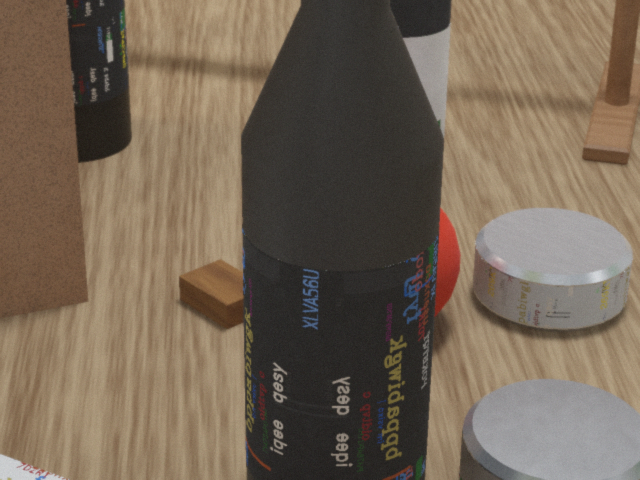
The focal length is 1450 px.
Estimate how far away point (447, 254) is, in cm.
74.0
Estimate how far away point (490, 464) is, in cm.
61.9
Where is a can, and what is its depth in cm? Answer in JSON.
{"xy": [552, 269], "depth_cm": 76.4}
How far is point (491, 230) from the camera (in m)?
0.802
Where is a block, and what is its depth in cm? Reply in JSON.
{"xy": [215, 292], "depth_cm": 77.7}
